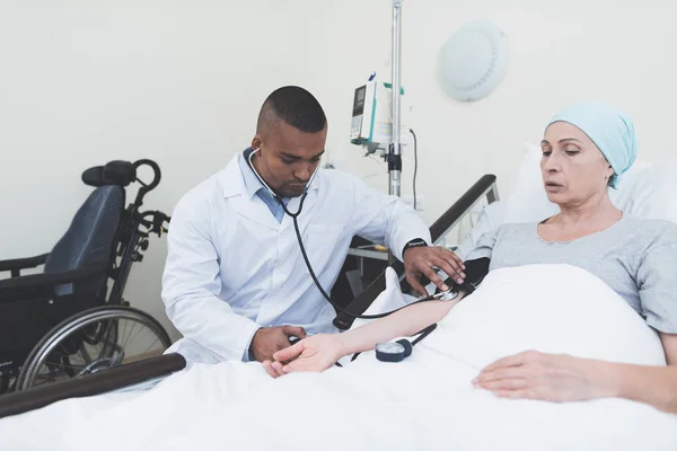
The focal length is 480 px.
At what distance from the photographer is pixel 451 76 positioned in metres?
2.32

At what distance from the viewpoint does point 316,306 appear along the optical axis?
153 cm

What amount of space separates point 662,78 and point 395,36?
1.00 metres

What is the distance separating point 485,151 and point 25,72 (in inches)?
87.4

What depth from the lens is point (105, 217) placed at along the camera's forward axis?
196 cm

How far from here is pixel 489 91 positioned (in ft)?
7.34

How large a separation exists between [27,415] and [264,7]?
2952 millimetres

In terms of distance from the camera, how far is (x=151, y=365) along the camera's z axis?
40.1 inches

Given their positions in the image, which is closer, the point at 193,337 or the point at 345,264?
the point at 193,337

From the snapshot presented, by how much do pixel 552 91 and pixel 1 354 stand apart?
2362 mm

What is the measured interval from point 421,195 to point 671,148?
1.10 m

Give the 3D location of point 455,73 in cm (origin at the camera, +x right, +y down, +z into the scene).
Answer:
(56, -73, 230)

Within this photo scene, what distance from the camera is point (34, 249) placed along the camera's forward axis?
2.35 metres

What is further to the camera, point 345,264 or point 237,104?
point 237,104

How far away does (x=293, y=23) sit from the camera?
3.31m

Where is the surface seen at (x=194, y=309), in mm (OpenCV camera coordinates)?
(-377, 220, 1254)

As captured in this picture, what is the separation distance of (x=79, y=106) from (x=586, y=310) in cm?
247

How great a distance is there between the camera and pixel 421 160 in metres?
2.58

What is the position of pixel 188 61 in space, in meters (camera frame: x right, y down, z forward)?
(-0.88, -0.97, 2.81)

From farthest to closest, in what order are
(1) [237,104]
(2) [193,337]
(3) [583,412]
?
(1) [237,104] > (2) [193,337] > (3) [583,412]

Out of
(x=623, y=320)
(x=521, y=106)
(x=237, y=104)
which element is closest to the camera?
(x=623, y=320)

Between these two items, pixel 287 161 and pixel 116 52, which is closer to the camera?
pixel 287 161

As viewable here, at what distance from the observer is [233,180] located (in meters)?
1.46
